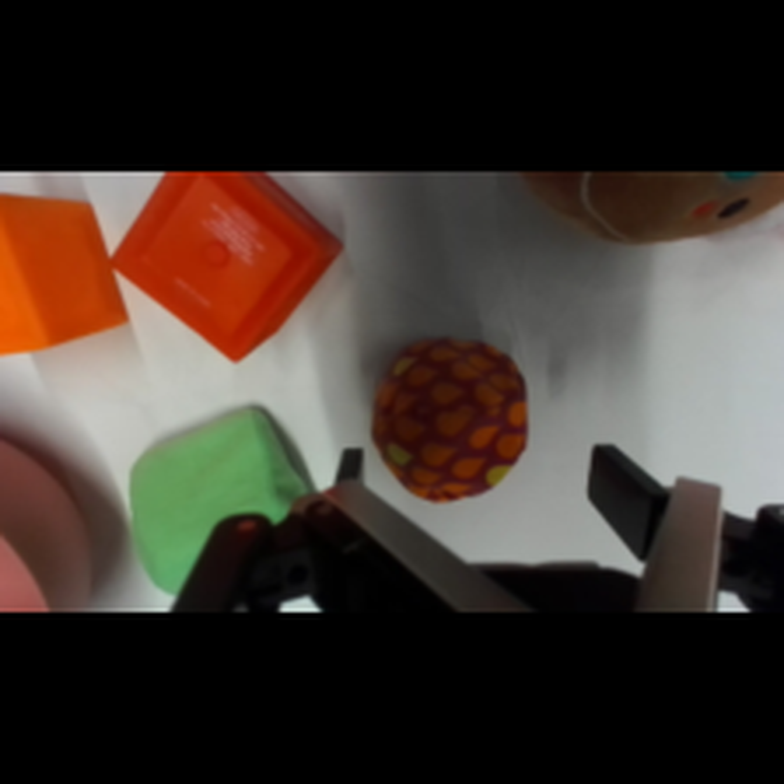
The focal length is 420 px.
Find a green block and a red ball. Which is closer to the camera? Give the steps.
Green block: pixel (211, 491), depth ≈ 19.6 cm
Red ball: pixel (453, 418), depth ≈ 15.7 cm
Comparison: 15.7 < 19.6
Closer to the camera: red ball
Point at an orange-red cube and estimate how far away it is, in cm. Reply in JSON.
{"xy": [229, 253], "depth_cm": 14.4}
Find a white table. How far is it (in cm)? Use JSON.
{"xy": [579, 316], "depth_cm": 19.7}
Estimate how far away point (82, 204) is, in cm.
18.3
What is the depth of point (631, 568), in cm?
24.0
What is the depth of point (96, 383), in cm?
21.5
